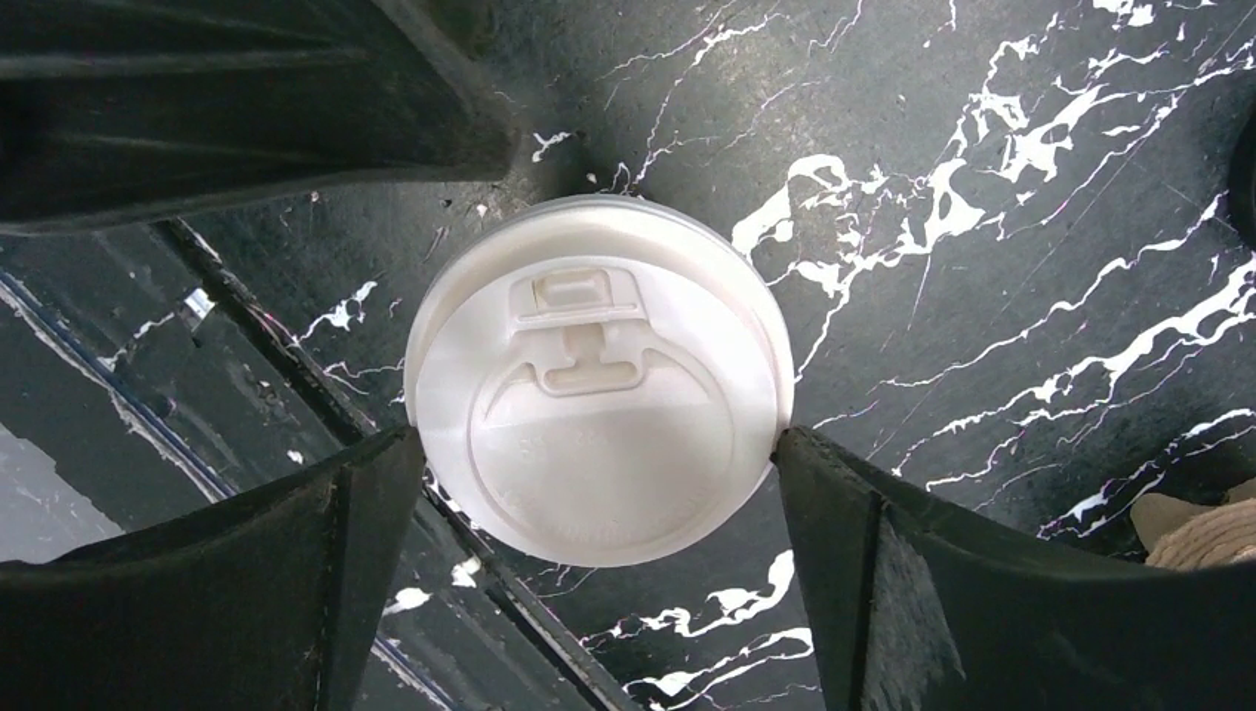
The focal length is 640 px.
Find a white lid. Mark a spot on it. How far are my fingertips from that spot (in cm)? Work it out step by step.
Where the fingertips would meet: at (595, 438), depth ≈ 14.9 cm
White lid: at (599, 363), depth ≈ 13.3 cm
Ahead = object depth - fingertip depth = 13.3 - 14.9 = -1.6 cm
Right of the fingertips ≈ 0.2 cm
Down from the fingertips ≈ -1.7 cm
Total distance = sqrt(ahead^2 + right^2 + down^2) = sqrt((-1.6)^2 + 0.2^2 + (-1.7)^2) = 2.3 cm
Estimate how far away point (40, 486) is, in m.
0.29
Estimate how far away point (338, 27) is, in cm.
8.7
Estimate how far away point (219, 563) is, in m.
0.08
